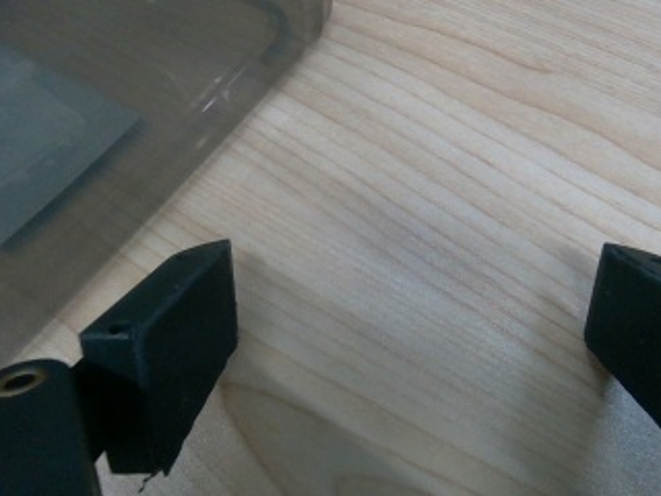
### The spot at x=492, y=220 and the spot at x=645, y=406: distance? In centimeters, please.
5.5 centimeters

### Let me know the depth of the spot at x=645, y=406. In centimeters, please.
7.1 centimeters

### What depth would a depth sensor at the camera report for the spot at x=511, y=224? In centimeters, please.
11.1 centimeters

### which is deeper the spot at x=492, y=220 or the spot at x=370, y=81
the spot at x=370, y=81

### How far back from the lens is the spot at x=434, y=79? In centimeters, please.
13.7 centimeters

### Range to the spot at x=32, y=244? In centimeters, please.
11.9 centimeters

